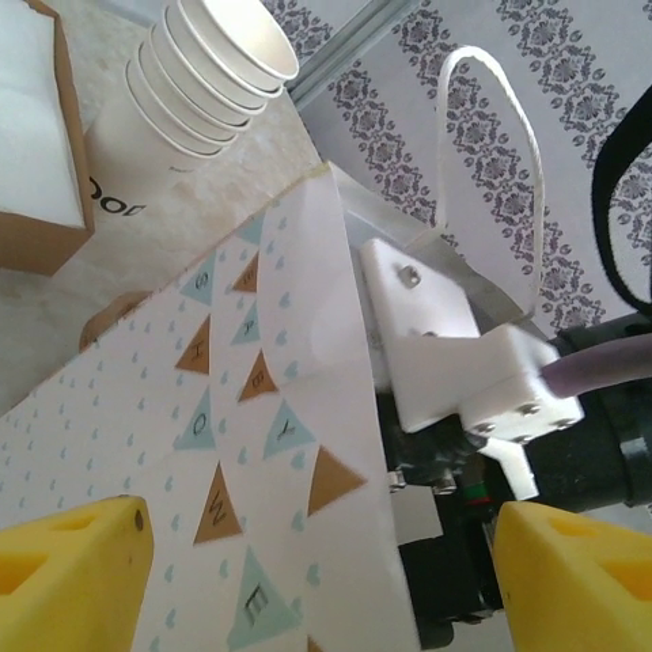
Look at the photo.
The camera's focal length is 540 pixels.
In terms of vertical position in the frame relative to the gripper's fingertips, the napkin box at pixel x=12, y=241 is further up.
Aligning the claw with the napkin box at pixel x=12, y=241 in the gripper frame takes 19.2 centimeters to the left and 2.2 centimeters down.
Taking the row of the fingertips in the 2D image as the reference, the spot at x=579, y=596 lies below it.
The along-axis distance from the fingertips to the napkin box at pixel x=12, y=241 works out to 24.7 centimeters.
